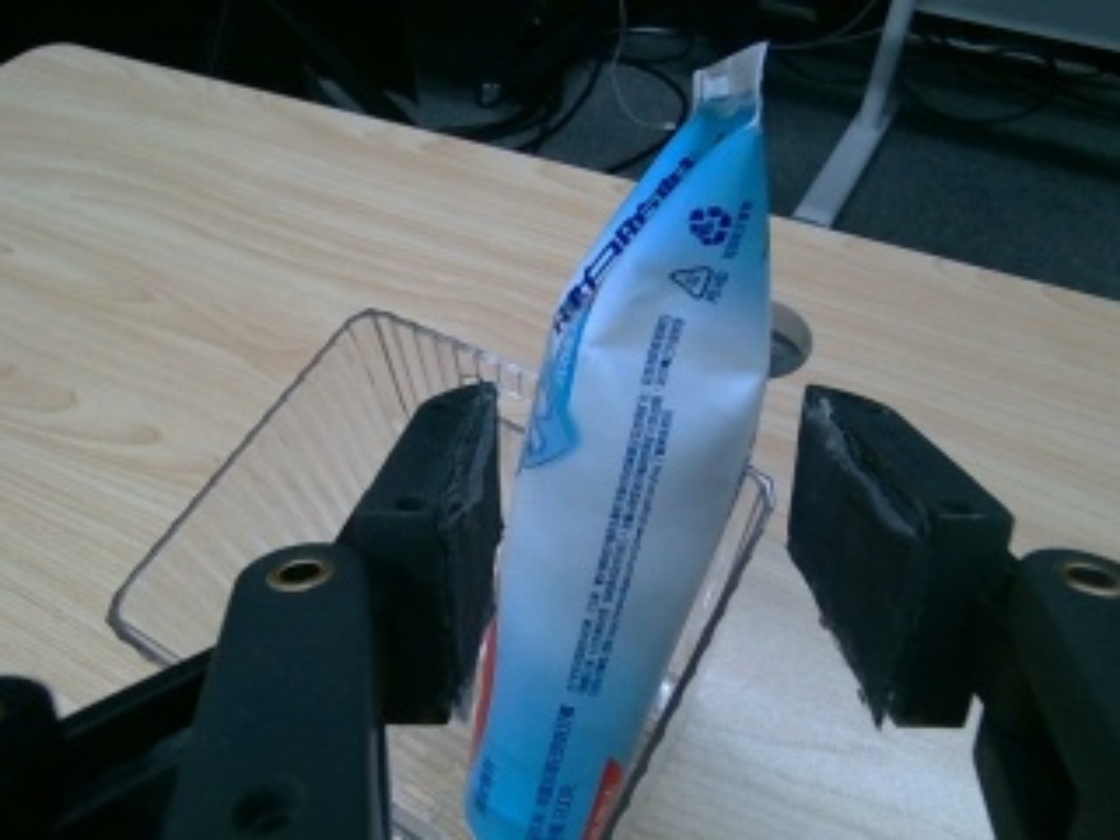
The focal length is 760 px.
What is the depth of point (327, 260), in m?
0.38
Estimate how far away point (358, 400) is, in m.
0.20
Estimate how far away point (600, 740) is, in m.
0.16
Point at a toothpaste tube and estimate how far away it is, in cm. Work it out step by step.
Location: (652, 379)
Edge pixels: (533, 421), (745, 469)
Span in the image = sqrt((745 - 533)**2 + (469 - 421)**2) = 217 px
True span ~ 4.1 cm
Distance from the camera = focal length * true span / span in the image = 760 * 4.1 / 217 = 14.4 cm
